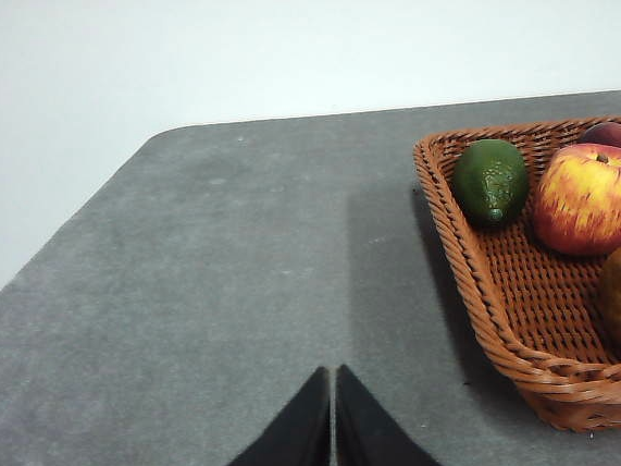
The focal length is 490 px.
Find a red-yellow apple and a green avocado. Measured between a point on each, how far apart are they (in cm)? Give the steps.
Red-yellow apple: pixel (593, 197), depth ≈ 30.2 cm
Green avocado: pixel (491, 180), depth ≈ 35.4 cm
Gap across the image ≈ 4.9 cm
Depth gap = 35.4 − 30.2 = 5.2 cm
Distance = √(gap across the image² + depth gap²) = √(4.9² + 5.2²) = 7.1 cm
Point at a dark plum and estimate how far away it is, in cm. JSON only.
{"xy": [619, 134], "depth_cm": 36.0}
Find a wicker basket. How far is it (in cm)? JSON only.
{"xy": [510, 348], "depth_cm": 20.5}
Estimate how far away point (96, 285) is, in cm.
38.2
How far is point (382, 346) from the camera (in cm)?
30.0
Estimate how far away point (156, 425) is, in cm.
26.4
